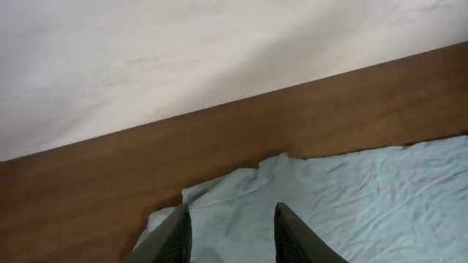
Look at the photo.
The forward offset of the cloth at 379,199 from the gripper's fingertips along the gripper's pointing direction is 21.9 centimetres.
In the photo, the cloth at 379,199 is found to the right of the gripper.
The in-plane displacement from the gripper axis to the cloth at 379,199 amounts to 23.0 centimetres right and 19.0 centimetres down.
